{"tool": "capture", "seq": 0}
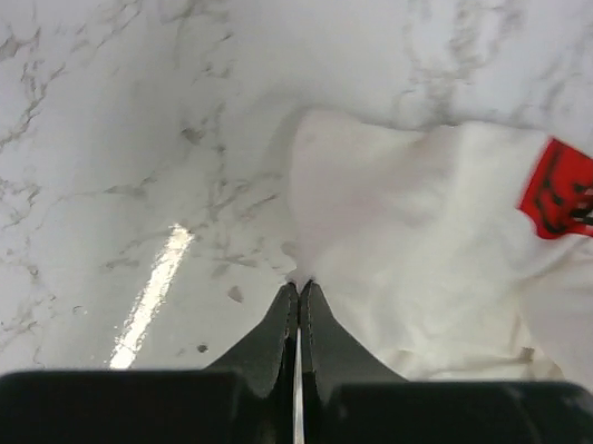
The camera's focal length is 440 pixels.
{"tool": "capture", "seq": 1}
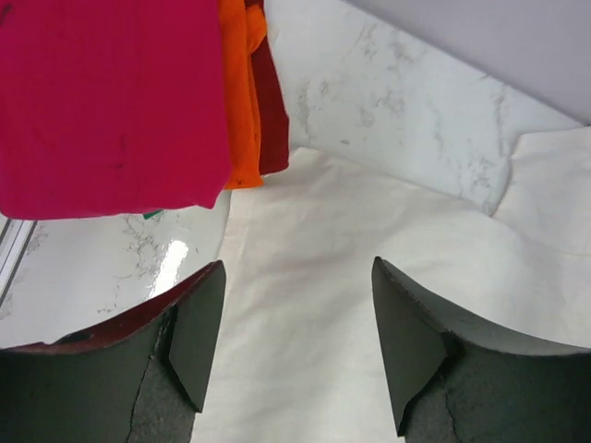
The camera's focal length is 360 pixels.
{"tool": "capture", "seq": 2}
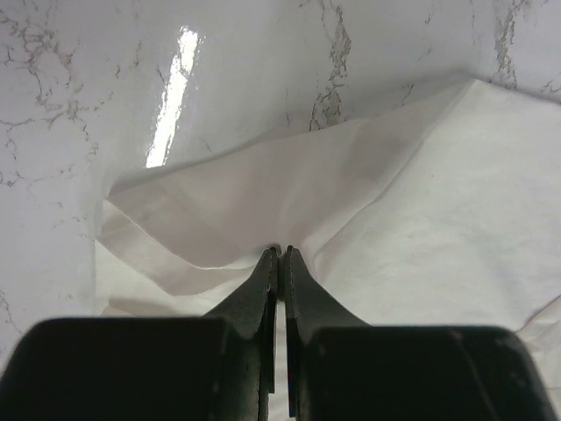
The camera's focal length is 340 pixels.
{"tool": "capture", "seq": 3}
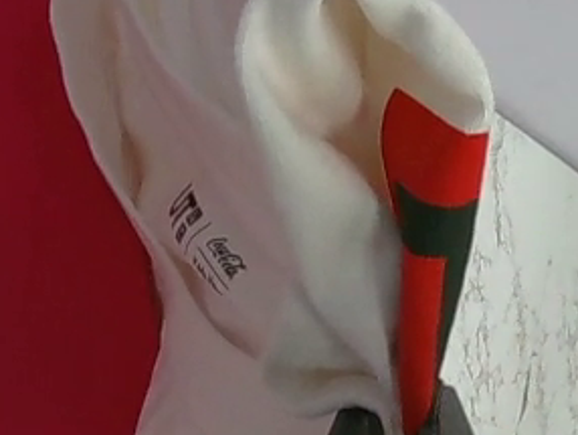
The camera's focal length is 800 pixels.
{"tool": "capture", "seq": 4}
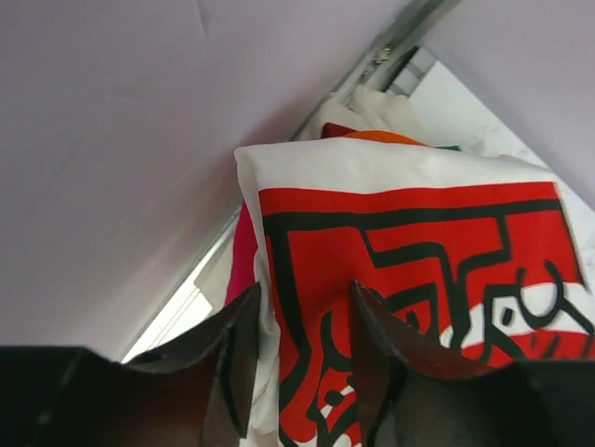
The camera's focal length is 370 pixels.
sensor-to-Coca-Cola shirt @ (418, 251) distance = 17.2 centimeters.
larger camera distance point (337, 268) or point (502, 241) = Point (502, 241).
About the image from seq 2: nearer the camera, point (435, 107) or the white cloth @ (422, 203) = Point (435, 107).
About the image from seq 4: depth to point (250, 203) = 14.8 centimeters.
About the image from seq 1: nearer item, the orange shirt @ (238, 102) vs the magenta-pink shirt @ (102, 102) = The magenta-pink shirt.
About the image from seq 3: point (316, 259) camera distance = 12.7 centimeters.
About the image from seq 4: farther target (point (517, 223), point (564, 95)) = Point (564, 95).
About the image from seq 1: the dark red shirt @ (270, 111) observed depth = 36.9 centimeters.
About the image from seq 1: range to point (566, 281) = 52.1 centimeters.
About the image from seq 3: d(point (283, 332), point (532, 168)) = 56.9 centimeters.
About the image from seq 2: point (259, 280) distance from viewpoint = 10.2 centimeters.
